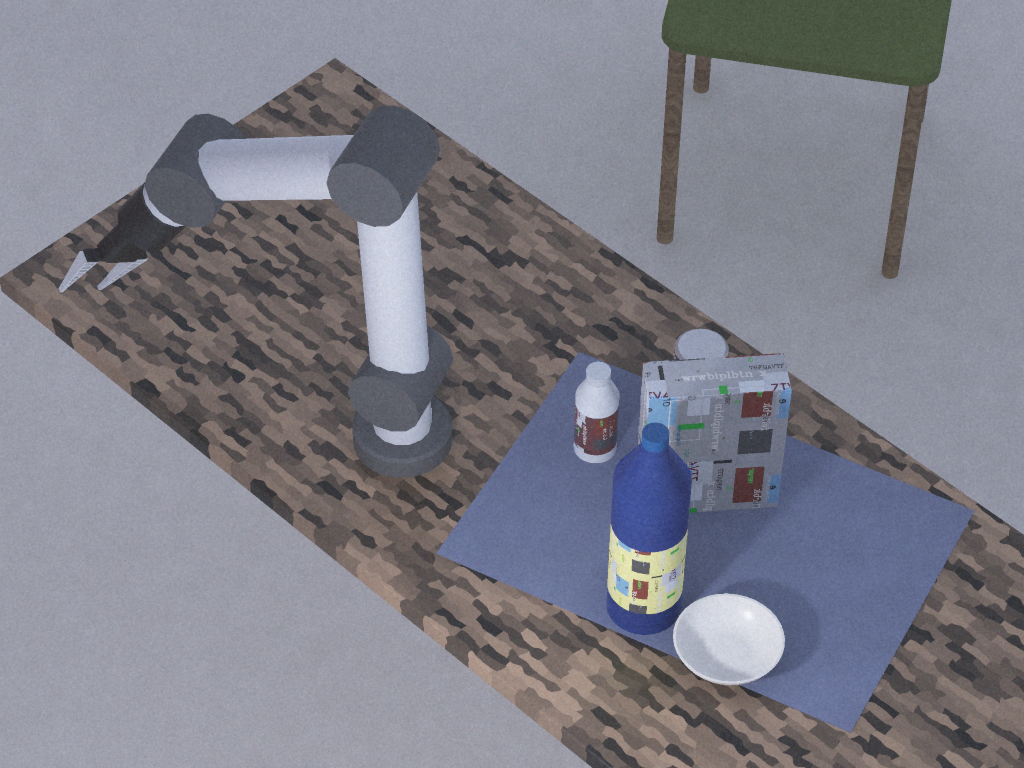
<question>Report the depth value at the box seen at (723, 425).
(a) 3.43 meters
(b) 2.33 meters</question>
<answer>(a)</answer>
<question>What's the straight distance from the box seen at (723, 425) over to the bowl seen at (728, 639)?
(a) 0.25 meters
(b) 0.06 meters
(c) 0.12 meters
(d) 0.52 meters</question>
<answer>(a)</answer>
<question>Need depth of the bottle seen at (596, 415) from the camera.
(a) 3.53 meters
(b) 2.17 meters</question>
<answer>(a)</answer>
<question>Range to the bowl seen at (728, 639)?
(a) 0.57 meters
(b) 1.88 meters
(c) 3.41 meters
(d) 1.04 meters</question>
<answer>(c)</answer>
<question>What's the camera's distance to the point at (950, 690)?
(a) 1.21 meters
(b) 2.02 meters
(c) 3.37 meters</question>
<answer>(c)</answer>
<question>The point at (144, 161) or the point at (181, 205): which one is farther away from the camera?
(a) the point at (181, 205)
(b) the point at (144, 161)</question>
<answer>(b)</answer>
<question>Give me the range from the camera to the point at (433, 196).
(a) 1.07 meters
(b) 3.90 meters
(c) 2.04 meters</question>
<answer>(b)</answer>
